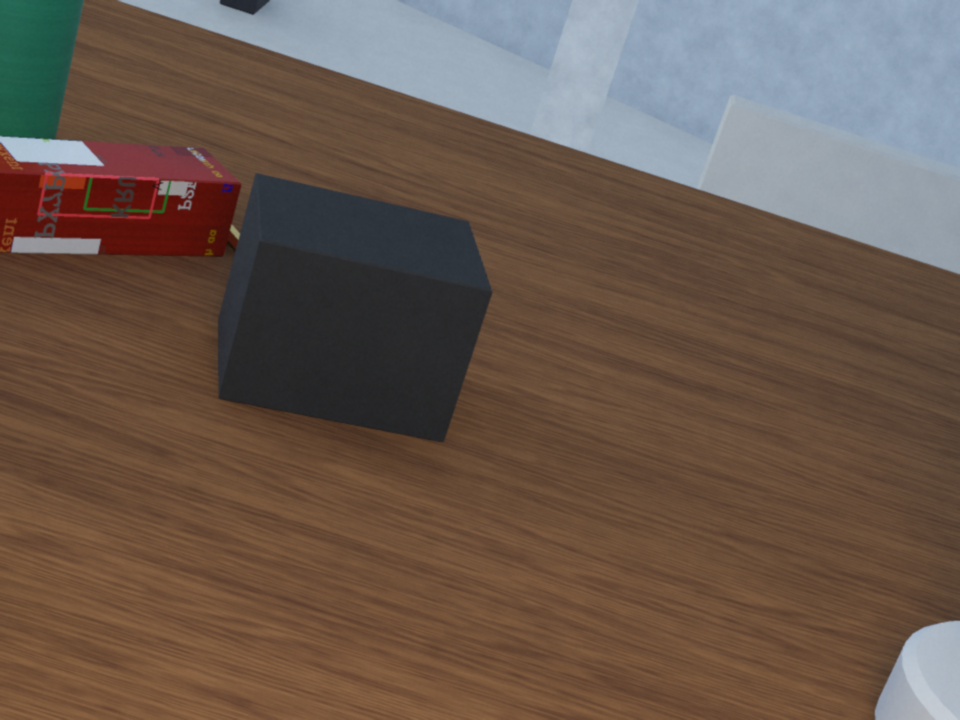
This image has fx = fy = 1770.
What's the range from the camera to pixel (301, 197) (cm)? 77.6 centimeters
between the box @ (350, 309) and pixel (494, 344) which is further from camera Pixel (494, 344)
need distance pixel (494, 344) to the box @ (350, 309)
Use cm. 16.1 centimeters
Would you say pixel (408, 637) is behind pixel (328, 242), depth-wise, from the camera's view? No
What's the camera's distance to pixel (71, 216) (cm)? 82.6 centimeters
